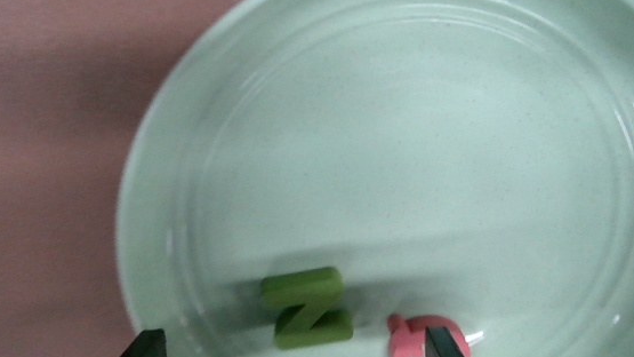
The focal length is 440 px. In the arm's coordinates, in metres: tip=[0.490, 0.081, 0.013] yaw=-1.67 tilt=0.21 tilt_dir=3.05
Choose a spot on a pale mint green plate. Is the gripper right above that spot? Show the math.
Pale mint green plate: at (442, 118)
Spot straight below the gripper: (296, 328)
Gap right in the picture ≈ 0.052 m
Gap up in the picture ≈ 0.077 m
Picture right, in the arm's axes = (cos(yaw), sin(yaw)) = (cos(-1.67), sin(-1.67)) = (-0.099, -0.995)
Picture up, in the arm's axes = (-sin(yaw), cos(yaw)) = (0.995, -0.099)
Move = gap right · picture right + gap up · picture up = 0.052 · (-0.099, -0.995) + 0.077 · (0.995, -0.099) = (0.071, -0.059) m
New position = tip + move = (0.490, 0.081) + (0.071, -0.059) = (0.561, 0.022) m
Distance to move = √(0.071² + (-0.059)²) = 0.092 m
Lined up (within 0.02 m)? 0.092 ≥ 0.02, so no
